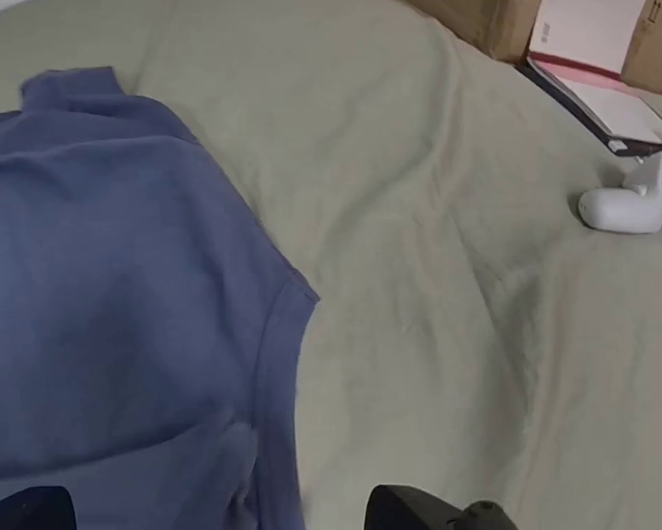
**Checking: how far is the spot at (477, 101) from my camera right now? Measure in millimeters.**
Close to 350 mm.

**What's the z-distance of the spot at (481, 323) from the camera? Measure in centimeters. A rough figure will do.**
It's about 21 cm away.

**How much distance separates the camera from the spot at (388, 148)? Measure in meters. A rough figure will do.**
0.28 m from the camera.

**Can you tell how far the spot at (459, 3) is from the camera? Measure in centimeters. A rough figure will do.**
Its depth is about 46 cm.

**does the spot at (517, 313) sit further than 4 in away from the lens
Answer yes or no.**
yes

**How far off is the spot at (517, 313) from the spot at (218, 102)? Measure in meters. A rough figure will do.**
About 0.26 m, straight-line.

